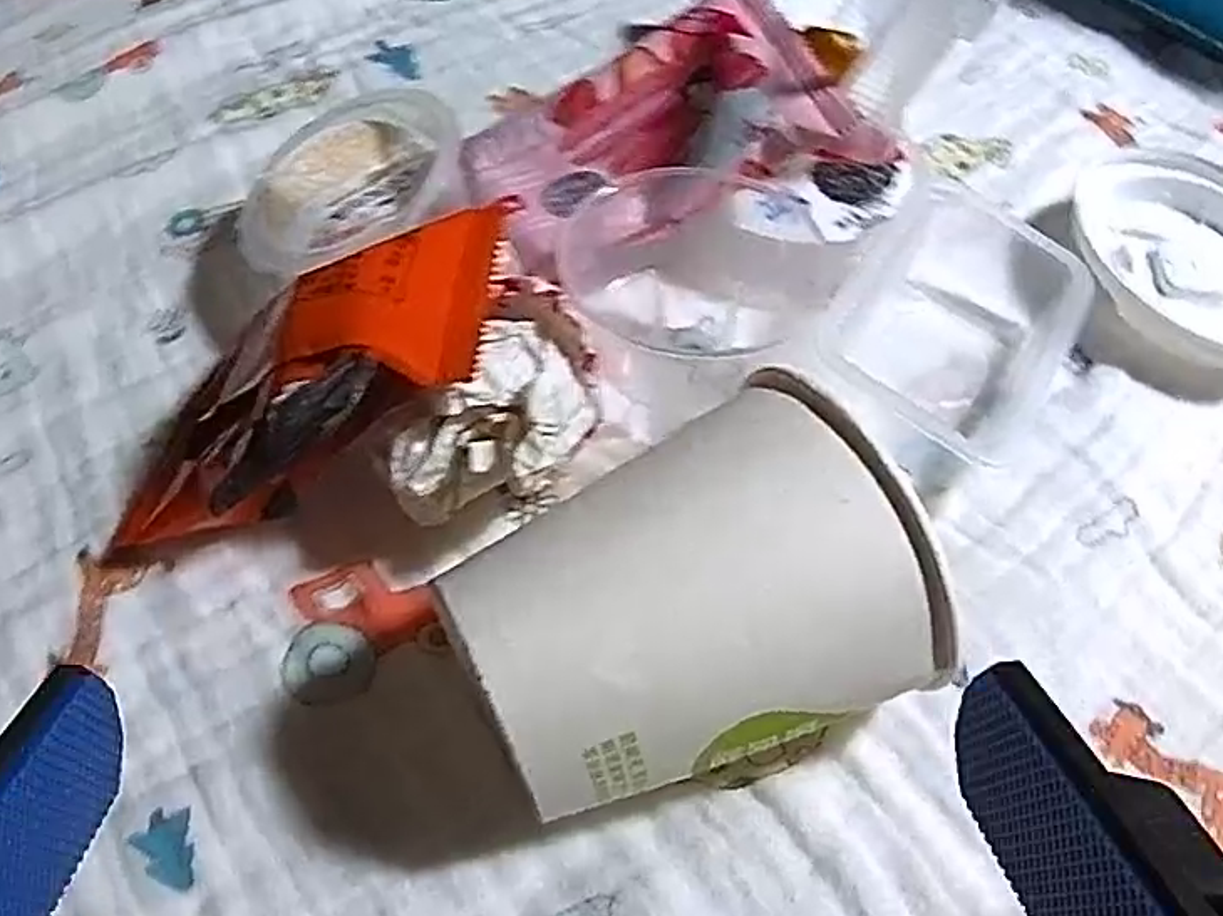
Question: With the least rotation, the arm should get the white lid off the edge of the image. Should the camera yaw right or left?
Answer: left

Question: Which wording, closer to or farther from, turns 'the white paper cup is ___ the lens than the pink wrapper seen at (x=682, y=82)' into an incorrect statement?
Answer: farther from

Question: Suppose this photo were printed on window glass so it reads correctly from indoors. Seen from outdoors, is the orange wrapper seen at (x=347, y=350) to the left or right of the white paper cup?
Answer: right

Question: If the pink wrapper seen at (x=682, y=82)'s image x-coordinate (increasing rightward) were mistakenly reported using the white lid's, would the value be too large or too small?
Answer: too large

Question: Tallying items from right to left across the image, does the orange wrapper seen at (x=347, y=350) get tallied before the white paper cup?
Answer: no

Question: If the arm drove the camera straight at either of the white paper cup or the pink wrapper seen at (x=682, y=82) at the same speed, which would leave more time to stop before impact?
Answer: the pink wrapper

